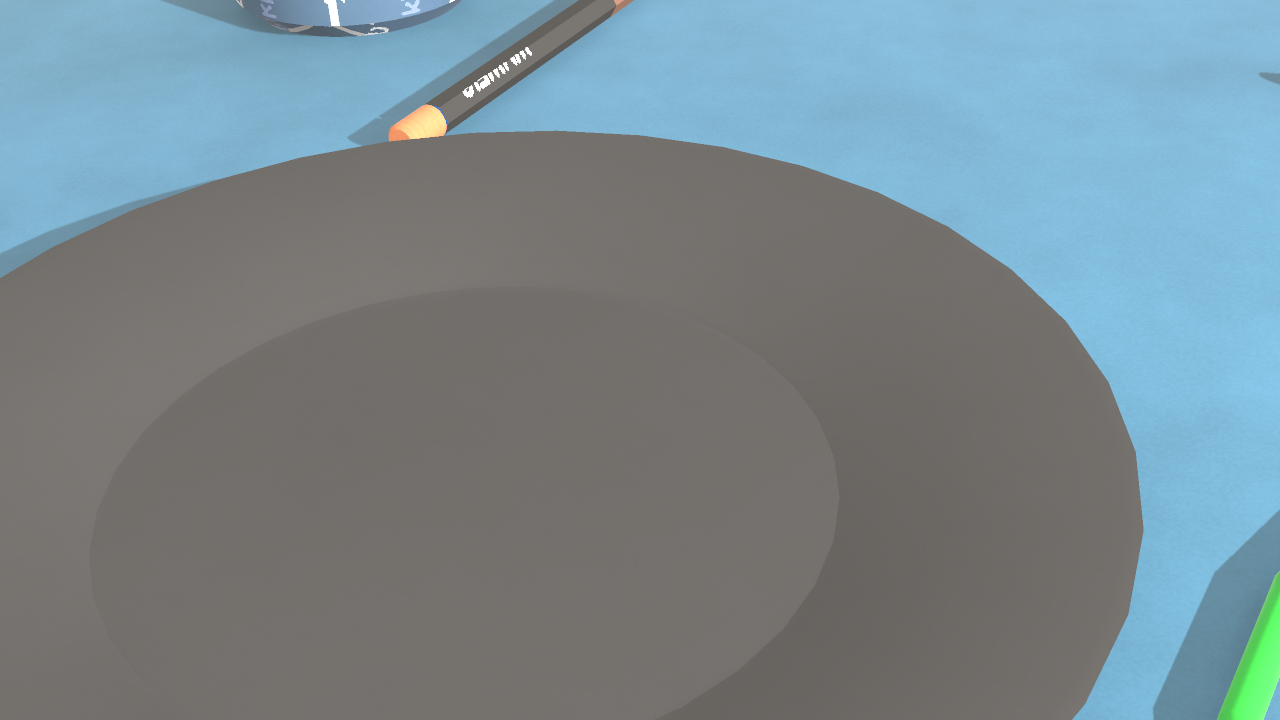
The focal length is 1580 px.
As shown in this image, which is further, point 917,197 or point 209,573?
point 917,197

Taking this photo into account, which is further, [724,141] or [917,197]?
[724,141]

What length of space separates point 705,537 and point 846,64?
211mm

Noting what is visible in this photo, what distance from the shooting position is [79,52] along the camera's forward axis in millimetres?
477

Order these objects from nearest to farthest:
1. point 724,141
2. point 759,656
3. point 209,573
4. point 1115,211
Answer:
point 759,656 → point 209,573 → point 1115,211 → point 724,141

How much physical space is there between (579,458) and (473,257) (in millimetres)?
75

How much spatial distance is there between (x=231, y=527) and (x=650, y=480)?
7.7cm

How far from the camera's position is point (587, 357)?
328mm

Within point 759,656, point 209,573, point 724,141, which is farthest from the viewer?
point 724,141

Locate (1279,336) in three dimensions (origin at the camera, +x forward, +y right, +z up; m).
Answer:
(0.332, 0.134, 0.005)

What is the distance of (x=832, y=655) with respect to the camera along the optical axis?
25.1 cm

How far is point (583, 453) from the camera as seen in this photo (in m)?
0.302

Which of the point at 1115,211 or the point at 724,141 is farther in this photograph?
the point at 724,141

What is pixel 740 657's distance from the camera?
0.257 meters

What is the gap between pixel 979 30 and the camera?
46.7cm

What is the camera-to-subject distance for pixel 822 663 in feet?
0.819

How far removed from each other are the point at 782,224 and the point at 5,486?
0.169 meters

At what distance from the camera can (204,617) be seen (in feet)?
0.882

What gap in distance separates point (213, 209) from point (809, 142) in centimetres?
15.2

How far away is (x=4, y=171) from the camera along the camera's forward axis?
1.362 ft

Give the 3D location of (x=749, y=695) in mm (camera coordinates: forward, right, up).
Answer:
(247, 17, -52)

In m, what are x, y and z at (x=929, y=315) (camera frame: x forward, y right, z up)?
(0.321, 0.059, 0.009)

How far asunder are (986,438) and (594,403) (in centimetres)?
7.7
